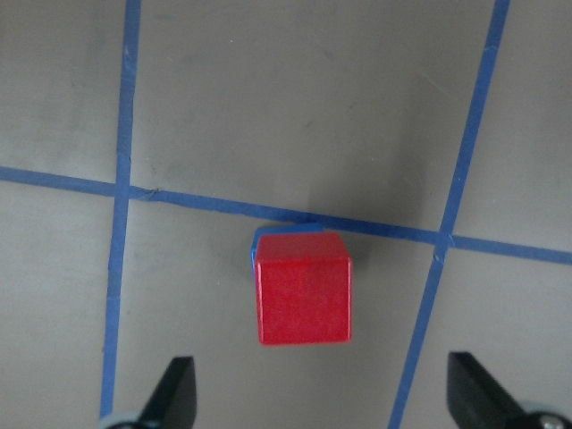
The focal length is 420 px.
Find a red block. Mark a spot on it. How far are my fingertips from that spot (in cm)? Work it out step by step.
Where the fingertips would meet: pixel (318, 364), depth ~ 16.0 cm
Red block: pixel (302, 270), depth ~ 20.8 cm
Ahead = object depth - fingertip depth = 20.8 - 16.0 = 4.8 cm
Right of the fingertips ~ -0.4 cm
Down from the fingertips ~ -3.0 cm
Distance = sqrt(ahead**2 + right**2 + down**2) = sqrt(4.8**2 + (-0.4)**2 + (-3.0)**2) = 5.7 cm
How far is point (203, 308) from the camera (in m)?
0.316
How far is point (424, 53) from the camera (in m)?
0.276
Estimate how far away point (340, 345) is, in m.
0.325
